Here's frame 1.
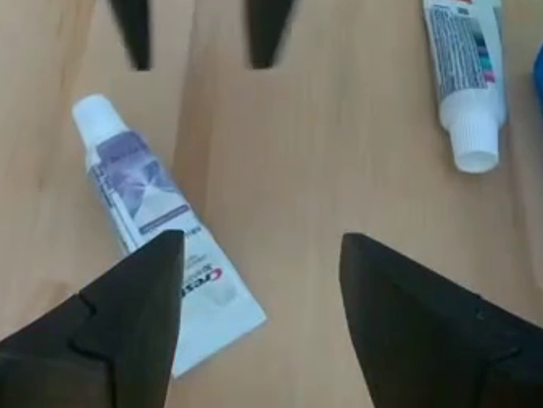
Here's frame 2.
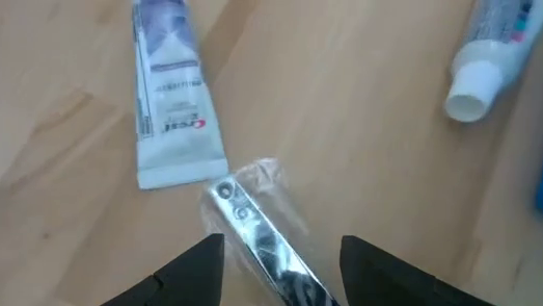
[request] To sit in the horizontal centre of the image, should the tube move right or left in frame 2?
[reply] Left
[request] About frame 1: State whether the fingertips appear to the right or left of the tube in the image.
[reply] Left
